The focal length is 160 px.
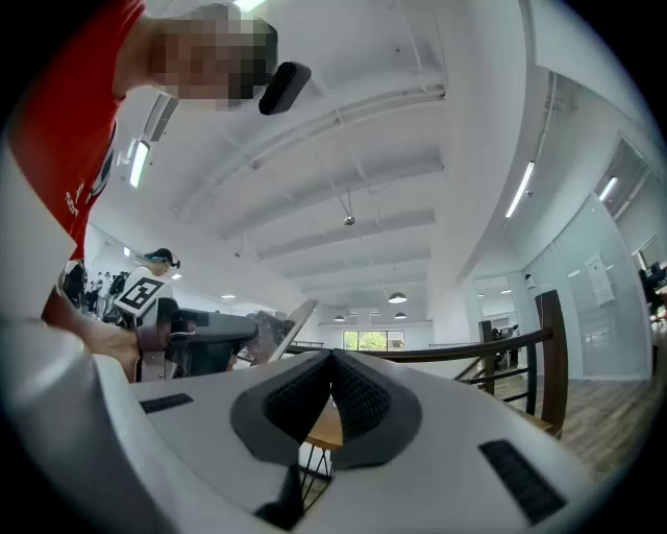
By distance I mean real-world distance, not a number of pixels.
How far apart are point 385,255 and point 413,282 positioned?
1.952m

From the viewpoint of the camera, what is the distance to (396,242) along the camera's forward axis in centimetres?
433.7

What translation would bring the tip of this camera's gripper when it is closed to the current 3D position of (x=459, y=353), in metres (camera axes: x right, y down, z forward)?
(0.804, 0.483, 0.676)

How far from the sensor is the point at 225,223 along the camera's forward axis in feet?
12.103

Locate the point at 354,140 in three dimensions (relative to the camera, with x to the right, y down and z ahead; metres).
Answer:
(0.320, -2.009, 2.046)

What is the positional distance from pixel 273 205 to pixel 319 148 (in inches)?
65.69

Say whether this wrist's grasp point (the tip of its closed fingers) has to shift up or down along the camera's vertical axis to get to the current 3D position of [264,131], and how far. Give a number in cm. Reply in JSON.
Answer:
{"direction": "up", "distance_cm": 202.6}

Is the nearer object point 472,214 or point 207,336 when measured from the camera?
point 207,336

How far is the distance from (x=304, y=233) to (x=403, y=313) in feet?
17.687

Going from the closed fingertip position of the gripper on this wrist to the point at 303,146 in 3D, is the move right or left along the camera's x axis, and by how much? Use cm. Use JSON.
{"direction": "left", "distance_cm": 47.8}

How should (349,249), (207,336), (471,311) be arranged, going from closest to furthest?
(207,336), (471,311), (349,249)

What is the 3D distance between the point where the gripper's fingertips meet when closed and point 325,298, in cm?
701.4

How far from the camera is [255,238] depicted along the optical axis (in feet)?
14.758

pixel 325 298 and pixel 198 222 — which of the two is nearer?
pixel 198 222

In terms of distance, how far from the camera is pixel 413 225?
355.3cm

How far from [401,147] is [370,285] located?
4.958 m

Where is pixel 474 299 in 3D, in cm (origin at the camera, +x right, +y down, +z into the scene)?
(305.4, 66.5, 273.5)

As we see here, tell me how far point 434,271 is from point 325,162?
4.358m

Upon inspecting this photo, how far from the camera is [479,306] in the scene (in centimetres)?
266.1

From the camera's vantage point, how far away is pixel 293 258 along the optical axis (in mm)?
5321

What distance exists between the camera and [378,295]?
272.19 inches

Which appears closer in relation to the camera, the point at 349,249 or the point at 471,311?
the point at 471,311

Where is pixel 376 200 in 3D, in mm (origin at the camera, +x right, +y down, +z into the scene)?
(917, -1481, 3190)

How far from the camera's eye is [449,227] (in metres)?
2.604

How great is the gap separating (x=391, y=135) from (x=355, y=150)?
613 mm

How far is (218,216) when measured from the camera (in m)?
3.397

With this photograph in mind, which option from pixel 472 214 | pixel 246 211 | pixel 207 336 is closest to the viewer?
pixel 207 336
